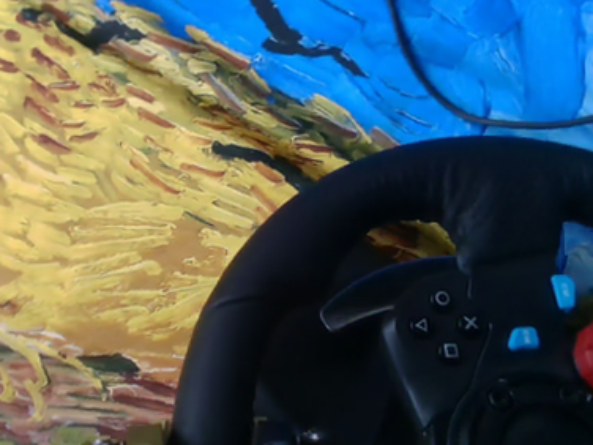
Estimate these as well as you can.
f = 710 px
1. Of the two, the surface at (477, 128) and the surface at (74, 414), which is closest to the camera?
The closer one is the surface at (477, 128).
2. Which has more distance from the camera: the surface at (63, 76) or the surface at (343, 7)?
The surface at (63, 76), I'd say.
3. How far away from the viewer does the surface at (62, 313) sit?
It's roughly 0.526m from the lens.
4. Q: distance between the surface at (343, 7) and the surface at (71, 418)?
I'd say 0.371m.
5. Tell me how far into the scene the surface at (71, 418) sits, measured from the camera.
The camera is 0.548m from the surface at (71, 418).
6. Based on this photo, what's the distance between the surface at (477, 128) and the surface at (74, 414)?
About 0.369m, straight-line.
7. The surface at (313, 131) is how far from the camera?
0.414m, roughly.
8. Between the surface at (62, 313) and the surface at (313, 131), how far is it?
That's roughly 0.249m.
